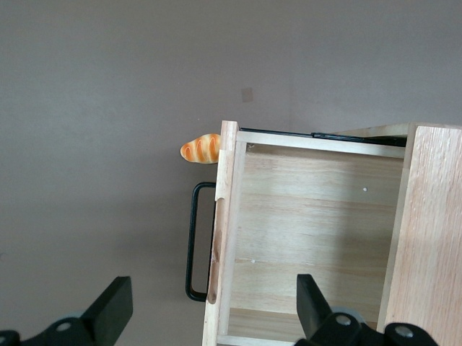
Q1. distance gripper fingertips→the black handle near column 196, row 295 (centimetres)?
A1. The gap is 25.4 cm.

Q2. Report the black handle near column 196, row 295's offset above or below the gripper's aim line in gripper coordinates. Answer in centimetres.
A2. You'd move 14.8 cm down.

